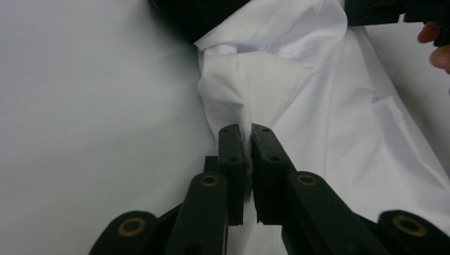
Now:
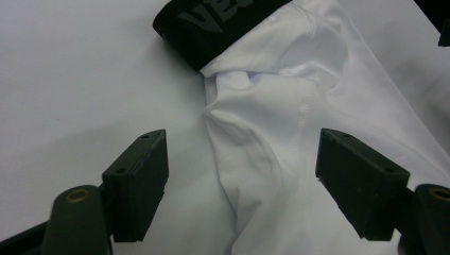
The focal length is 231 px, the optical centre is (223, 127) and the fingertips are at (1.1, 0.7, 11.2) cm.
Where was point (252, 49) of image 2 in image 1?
[256, 20]
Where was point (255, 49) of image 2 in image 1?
[259, 20]
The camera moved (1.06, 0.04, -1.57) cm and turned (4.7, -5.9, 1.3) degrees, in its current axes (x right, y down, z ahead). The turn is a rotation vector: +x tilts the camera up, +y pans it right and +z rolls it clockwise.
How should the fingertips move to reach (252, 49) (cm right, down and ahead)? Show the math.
Match in image 1: (256, 20)
Lens distortion: small
Corrected for the turn = (256, 20) rotated by (-4.7, 5.9, -1.3) degrees = (277, 39)
Disparity in x = 277 - 252 = 25 px
Pixels from centre = 277 - 223 = 54 px
Depth = (focal length × move right - pixels from centre × move ahead) / disparity = (231 × 1.06 - 54 × (-1.57)) / 25 = (244.86 - (-84.78)) / 25 = 329.64 / 25 = 13.2 cm
Right of the camera = (x - centre x) × depth / focal length = (252 - 223) × 13.2 / 231 = 1.7 cm
Down from the camera = (y - centre y) × depth / focal length = (49 - 127) × 13.2 / 231 = -4.5 cm
Offset = (right, down, depth) - fingertips = (1.7, -4.5, 13.2) - (1.1, 0.7, 11.2) = (0.6, -5.2, 2.0) cm
Would the fingertips close on that exact spot? no
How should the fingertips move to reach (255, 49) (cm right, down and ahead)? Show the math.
Match in image 1: (259, 20)
Lens distortion: small
Corrected for the turn = (259, 20) rotated by (-4.7, 5.9, -1.3) degrees = (280, 39)
Disparity in x = 280 - 255 = 25 px
Pixels from centre = 280 - 223 = 57 px
Depth = (focal length × move right - pixels from centre × move ahead) / disparity = (231 × 1.06 - 57 × (-1.57)) / 25 = (244.86 - (-89.49)) / 25 = 334.35 / 25 = 13.4 cm
Right of the camera = (x - centre x) × depth / focal length = (255 - 223) × 13.4 / 231 = 1.9 cm
Down from the camera = (y - centre y) × depth / focal length = (49 - 127) × 13.4 / 231 = -4.5 cm
Offset = (right, down, depth) - fingertips = (1.9, -4.5, 13.4) - (1.1, 0.7, 11.2) = (0.8, -5.2, 2.2) cm
Would the fingertips close on that exact spot? no
